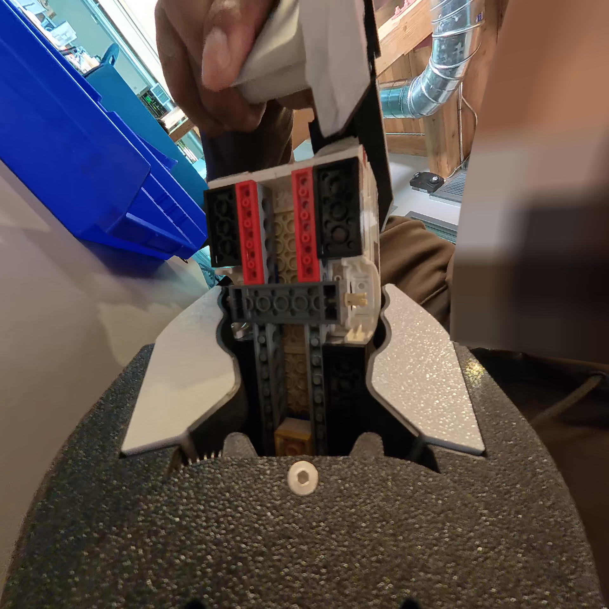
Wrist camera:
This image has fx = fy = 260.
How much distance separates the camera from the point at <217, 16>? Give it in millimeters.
92 mm
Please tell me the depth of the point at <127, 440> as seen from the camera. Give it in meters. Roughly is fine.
0.06 m
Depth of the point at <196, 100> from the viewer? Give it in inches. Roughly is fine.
6 in
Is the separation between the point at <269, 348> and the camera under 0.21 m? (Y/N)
Y
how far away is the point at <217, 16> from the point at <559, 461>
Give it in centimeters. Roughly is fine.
31 cm
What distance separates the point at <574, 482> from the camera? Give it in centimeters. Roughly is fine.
16 cm
